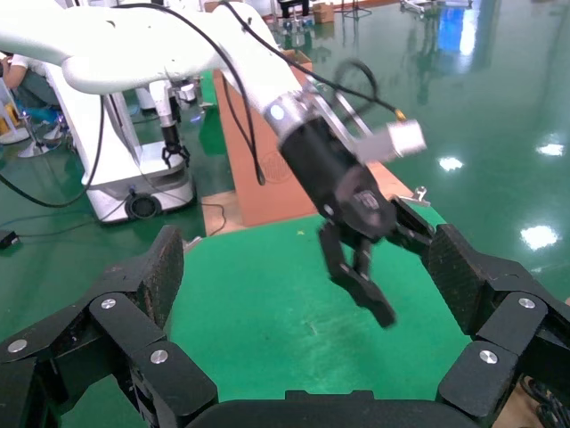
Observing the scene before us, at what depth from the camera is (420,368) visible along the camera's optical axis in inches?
20.72

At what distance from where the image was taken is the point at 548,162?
1.782 meters

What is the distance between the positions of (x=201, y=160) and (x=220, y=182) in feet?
0.997

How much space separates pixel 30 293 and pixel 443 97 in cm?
248.2

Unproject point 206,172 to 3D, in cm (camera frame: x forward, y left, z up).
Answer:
(225.8, 45.7, 23.9)

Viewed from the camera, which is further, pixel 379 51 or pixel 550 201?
pixel 379 51

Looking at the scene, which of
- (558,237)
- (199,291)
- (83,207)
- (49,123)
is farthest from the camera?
(49,123)

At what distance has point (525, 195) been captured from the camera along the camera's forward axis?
1581 millimetres

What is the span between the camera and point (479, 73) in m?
2.755

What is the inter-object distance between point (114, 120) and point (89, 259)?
0.665 meters

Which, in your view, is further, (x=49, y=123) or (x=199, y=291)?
(x=49, y=123)

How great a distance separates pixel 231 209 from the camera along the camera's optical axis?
192.3 cm

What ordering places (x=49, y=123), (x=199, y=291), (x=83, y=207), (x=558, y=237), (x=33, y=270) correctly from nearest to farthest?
(x=199, y=291) → (x=558, y=237) → (x=33, y=270) → (x=83, y=207) → (x=49, y=123)

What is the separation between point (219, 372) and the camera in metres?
0.541

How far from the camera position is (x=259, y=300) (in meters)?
0.649

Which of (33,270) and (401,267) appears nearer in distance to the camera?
(401,267)

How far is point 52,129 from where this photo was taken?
10.141 feet

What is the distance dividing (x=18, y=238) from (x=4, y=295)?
0.434 metres

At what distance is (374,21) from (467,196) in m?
2.931

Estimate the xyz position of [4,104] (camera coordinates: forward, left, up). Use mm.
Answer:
(3216, 2345, 911)

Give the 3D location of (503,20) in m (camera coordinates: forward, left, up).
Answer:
(3.822, -2.157, 1.911)

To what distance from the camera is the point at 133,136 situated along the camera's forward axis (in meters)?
1.967

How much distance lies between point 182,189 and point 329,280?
147.7 cm
